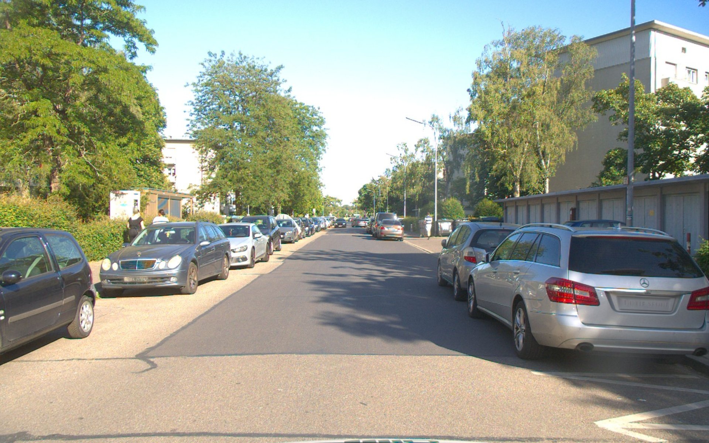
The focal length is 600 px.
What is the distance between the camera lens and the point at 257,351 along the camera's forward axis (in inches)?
272

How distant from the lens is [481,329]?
334 inches

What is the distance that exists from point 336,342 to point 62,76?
22.1 meters

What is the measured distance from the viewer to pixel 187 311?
10155 millimetres

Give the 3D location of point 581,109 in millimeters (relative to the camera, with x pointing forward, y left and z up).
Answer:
(53258, -19760, 9265)

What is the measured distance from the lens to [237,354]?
680 cm

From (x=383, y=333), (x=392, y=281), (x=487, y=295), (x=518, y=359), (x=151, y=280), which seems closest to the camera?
(x=518, y=359)

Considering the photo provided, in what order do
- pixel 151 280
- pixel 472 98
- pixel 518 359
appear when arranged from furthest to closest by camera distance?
pixel 472 98
pixel 151 280
pixel 518 359

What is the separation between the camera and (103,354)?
6897 millimetres

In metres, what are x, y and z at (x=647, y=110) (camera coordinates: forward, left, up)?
(37.01, -17.85, 6.35)

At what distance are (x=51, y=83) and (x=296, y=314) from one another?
69.9 feet

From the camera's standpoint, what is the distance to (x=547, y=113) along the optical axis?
47.8 m

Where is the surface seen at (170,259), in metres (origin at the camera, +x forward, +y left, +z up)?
(11.96, 3.81, -0.80)

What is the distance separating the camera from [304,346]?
7251mm

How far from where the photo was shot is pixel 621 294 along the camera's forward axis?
5.88 m

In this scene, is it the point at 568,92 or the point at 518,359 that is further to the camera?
the point at 568,92

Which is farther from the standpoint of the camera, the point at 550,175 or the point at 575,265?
the point at 550,175

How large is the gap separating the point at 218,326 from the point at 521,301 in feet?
14.0

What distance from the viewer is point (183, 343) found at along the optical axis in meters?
7.43

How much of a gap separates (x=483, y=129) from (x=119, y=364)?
42.9 meters

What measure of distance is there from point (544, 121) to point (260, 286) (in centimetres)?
3888

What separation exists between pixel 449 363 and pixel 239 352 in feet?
7.96

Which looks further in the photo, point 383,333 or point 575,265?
point 383,333
